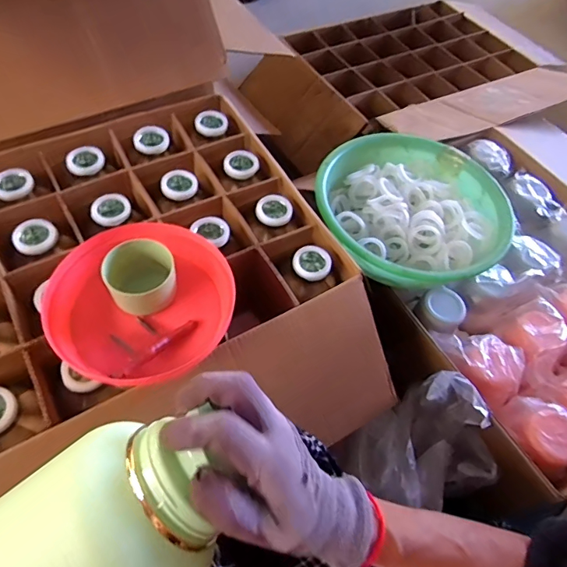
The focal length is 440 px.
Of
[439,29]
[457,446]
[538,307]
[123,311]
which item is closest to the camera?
[123,311]

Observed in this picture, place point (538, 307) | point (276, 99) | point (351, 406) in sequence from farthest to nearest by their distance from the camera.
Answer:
point (276, 99) > point (538, 307) > point (351, 406)

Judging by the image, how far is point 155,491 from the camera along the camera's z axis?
26.2cm

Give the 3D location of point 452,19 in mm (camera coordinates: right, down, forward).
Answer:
(614, -955, 1604)

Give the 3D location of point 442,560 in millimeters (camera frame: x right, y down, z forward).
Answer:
(115, 201, 321)

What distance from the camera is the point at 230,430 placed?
0.258 m

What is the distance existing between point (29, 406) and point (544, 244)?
3.139 ft

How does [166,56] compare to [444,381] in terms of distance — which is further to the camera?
[166,56]

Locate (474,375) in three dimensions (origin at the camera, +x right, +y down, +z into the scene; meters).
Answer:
(0.325, 0.157, 0.751)

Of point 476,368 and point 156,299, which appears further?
point 476,368

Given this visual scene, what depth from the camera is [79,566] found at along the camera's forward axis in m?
0.240

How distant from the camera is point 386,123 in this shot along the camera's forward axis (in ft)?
3.789

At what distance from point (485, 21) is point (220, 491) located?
6.454 feet

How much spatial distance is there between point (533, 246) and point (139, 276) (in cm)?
77.0

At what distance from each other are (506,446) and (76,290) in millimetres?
670

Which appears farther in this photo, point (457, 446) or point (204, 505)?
point (457, 446)

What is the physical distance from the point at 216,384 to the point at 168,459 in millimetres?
52

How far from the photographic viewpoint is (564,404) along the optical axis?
74.1cm

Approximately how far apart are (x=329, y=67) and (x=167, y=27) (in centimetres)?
75.0

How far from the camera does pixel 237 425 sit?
26.2cm

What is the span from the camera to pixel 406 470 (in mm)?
669

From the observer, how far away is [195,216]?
2.376 feet

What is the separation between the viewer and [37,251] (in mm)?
646
